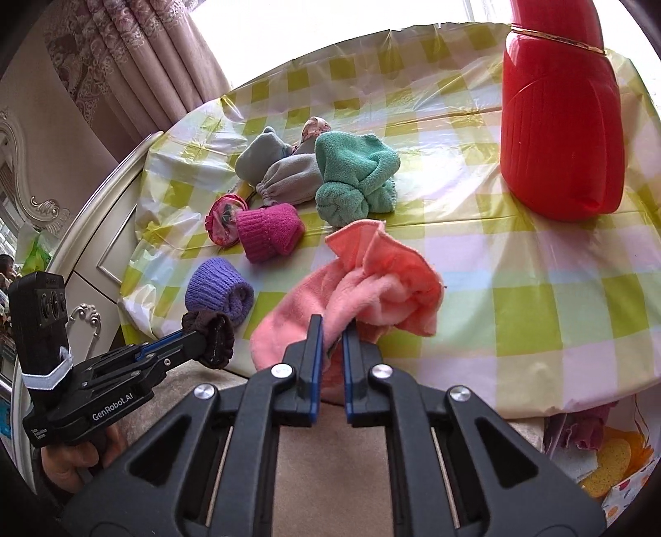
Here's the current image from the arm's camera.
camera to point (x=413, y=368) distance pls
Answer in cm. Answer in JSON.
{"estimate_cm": 16.1}
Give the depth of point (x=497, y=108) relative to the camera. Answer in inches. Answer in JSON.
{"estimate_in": 12.0}
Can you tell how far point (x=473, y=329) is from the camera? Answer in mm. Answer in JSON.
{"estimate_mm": 159}
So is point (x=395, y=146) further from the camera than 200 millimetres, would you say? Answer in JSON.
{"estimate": true}
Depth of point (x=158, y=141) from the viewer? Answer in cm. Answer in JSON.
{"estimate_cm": 42.0}
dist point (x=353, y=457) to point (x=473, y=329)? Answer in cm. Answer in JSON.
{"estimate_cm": 12.4}
